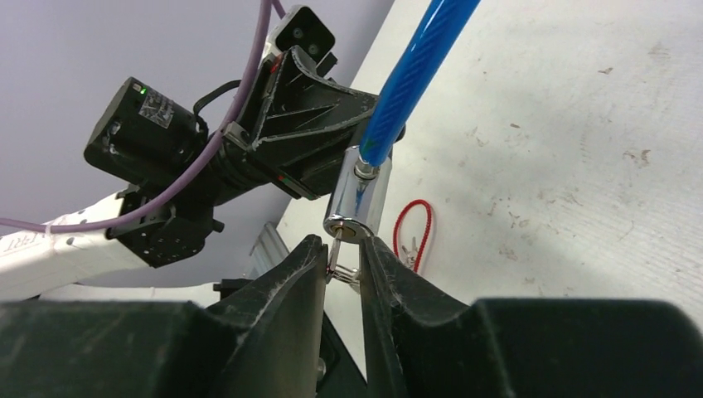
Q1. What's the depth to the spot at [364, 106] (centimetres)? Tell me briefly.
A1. The spot at [364, 106] is at a depth of 19.2 centimetres.

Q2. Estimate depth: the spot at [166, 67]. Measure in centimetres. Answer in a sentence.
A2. From where the picture was taken, the spot at [166, 67] is about 59.7 centimetres away.

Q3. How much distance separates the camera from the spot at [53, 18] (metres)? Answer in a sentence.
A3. The z-distance from the camera to the spot at [53, 18] is 0.511 metres.

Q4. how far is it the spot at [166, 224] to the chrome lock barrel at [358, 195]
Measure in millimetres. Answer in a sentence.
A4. Taking depth into account, the spot at [166, 224] and the chrome lock barrel at [358, 195] are 215 millimetres apart.

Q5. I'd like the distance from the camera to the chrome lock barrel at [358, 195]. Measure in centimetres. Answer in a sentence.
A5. From the viewpoint of this photo, the chrome lock barrel at [358, 195] is 15.7 centimetres away.

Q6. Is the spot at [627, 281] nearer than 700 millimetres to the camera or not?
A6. yep

